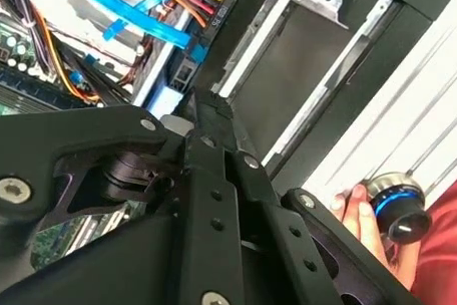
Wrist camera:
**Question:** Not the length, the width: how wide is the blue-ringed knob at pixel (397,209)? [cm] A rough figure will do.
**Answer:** Approx. 5 cm

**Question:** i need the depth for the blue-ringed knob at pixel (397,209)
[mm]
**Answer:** Approx. 418 mm

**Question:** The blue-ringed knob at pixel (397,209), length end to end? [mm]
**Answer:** Approx. 78 mm

